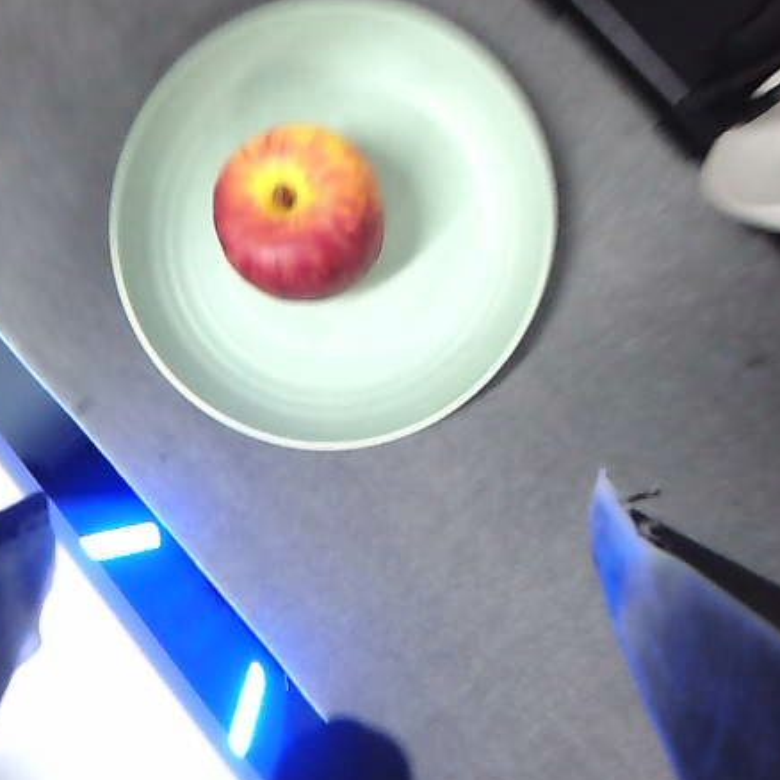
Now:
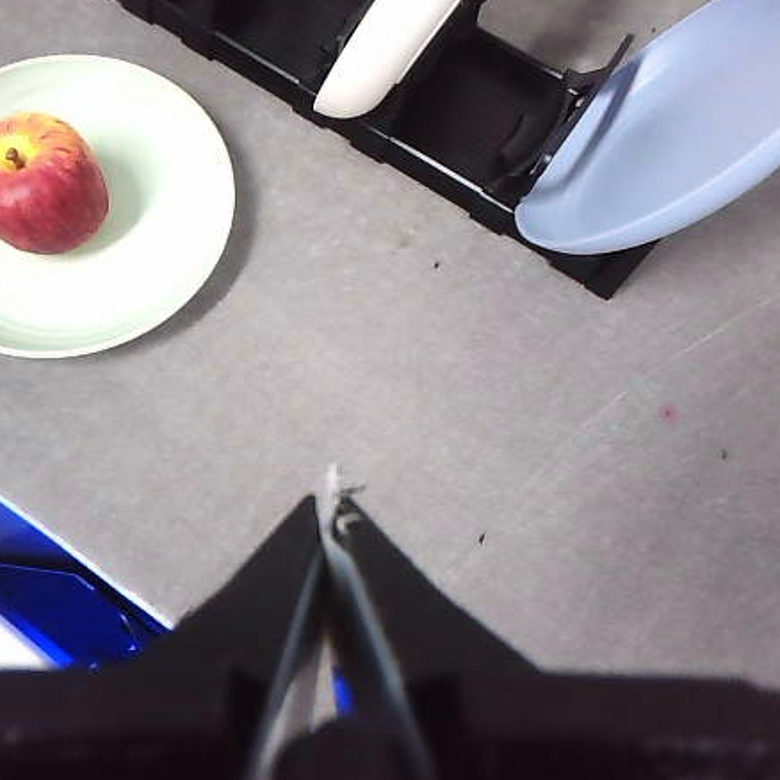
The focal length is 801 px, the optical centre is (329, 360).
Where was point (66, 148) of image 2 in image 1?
[351, 200]
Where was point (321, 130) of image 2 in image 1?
[683, 167]
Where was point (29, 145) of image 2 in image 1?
[305, 184]
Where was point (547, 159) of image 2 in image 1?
out of view
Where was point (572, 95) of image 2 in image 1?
out of view
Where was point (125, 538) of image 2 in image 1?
[330, 657]
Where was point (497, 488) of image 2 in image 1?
out of view
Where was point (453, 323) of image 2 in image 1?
out of view
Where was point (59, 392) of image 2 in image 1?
[283, 464]
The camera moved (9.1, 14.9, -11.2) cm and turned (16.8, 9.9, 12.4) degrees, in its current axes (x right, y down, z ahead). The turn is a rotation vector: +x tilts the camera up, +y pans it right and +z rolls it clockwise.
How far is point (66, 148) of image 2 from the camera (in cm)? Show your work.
Same point in image 1: (351, 200)
Lens distortion: small
Without the rotation = (351, 200) rotated by (-16.8, -9.9, -12.4) degrees = (203, 450)
Disparity in y = 450 − 148 = 302 px
Pixels from centre = 450 − 360 = 90 px
Depth = (focal length × move down − pixels from centre × move ahead) ÷ disparity = (801 × 14.9 − 90 × (-11.2)) ÷ 302 = (11934.9 − (-1008)) ÷ 302 = 12942.9 ÷ 302 = 42.9 cm
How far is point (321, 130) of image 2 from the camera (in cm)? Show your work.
Same point in image 1: (683, 167)
Lens distortion: small
Without the rotation = (683, 167) rotated by (-16.8, -9.9, -12.4) degrees = (498, 358)
Disparity in y = 358 − 130 = 228 px
Pixels from centre = 358 − 360 = -2 px
Depth = (focal length × move down − pixels from centre × move ahead) ÷ disparity = (801 × 14.9 − (-2) × (-11.2)) ÷ 228 = (11934.9 − 22.4) ÷ 228 = 11912.5 ÷ 228 = 52.2 cm
